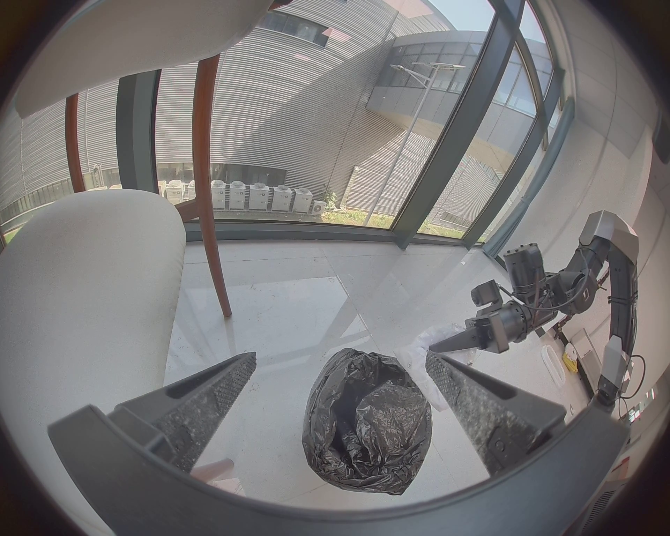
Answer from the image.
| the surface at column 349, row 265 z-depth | 934 mm |
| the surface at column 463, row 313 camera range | 983 mm |
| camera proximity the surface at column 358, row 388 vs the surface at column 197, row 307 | the surface at column 358, row 388 |
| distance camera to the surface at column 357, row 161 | 842 mm |
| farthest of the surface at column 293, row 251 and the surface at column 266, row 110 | the surface at column 293, row 251 |
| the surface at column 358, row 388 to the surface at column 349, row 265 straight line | 685 mm |
